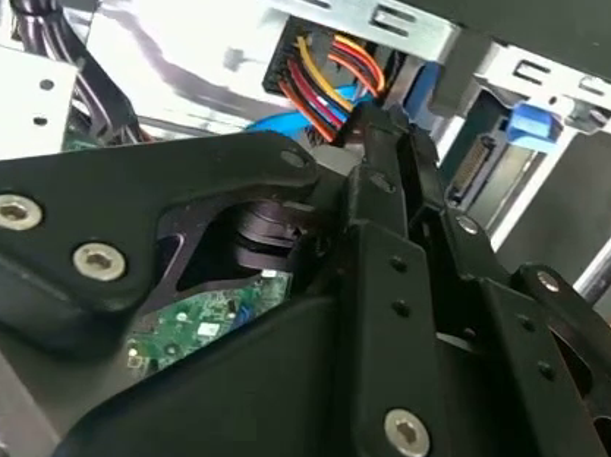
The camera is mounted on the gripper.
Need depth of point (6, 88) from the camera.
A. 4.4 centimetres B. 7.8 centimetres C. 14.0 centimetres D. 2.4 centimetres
C
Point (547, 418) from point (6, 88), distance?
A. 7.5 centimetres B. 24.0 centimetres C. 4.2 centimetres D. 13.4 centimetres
D
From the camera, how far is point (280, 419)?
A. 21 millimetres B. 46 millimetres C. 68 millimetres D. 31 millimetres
C
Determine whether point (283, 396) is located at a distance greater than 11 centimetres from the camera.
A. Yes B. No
B
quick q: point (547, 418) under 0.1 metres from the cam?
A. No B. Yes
B
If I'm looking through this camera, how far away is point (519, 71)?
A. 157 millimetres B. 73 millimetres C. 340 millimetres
A
